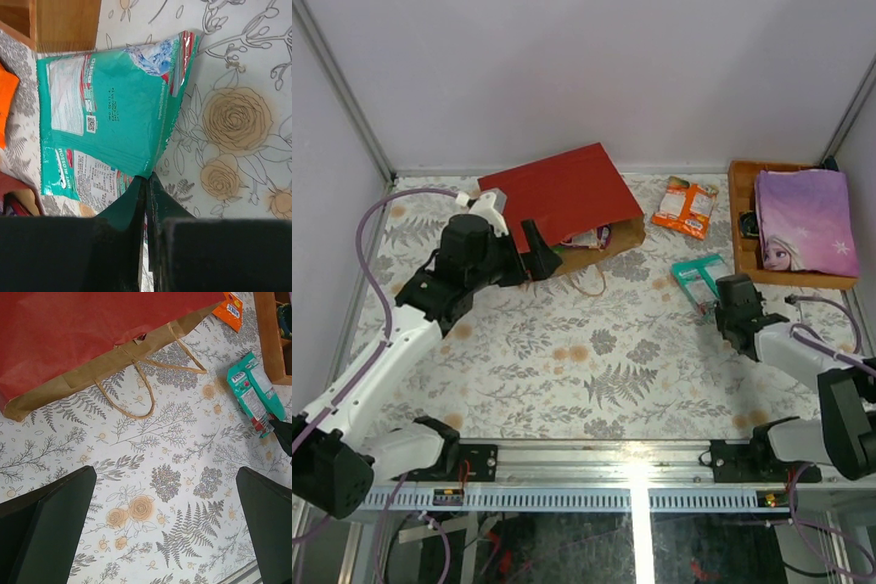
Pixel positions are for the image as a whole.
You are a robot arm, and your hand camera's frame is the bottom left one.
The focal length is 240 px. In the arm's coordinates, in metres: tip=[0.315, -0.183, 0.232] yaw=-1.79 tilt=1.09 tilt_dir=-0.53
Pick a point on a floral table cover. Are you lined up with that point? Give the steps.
Floral table cover: at (176, 493)
Going straight down, the gripper lands at: (89, 471)
Offset right in the image ≈ 0.147 m
Offset up in the image ≈ -0.037 m
Image right, in the arm's axes = (cos(yaw), sin(yaw)) = (cos(-1.79), sin(-1.79)) = (-0.217, -0.976)
Image up, in the arm's axes = (-sin(yaw), cos(yaw)) = (0.976, -0.217)
Move = offset right × image right + offset up × image up = 0.147 × (-0.217, -0.976) + (-0.037) × (0.976, -0.217) = (-0.068, -0.135) m
New position = tip + move = (0.315, -0.183) + (-0.068, -0.135) = (0.247, -0.318) m
Distance to move = √((-0.068)² + (-0.135)²) = 0.151 m
Lined up (within 0.02 m)? 0.151 ≥ 0.02, so no
